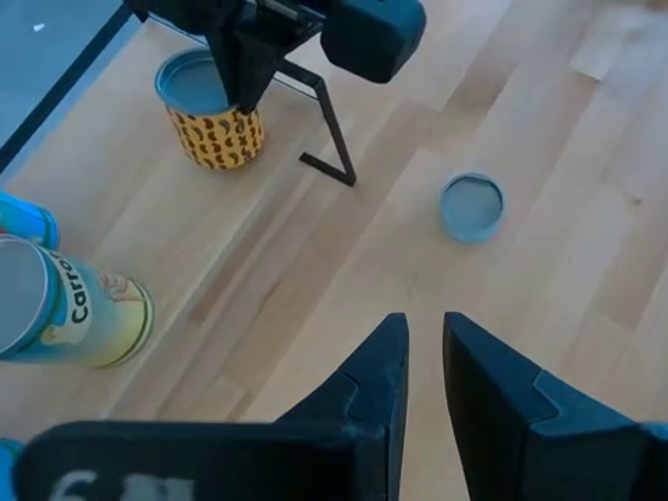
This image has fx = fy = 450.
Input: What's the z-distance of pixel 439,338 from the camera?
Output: roughly 44 cm
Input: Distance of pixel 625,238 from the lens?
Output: roughly 43 cm
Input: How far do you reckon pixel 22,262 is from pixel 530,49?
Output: roughly 53 cm
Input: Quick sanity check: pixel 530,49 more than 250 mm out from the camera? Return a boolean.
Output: true
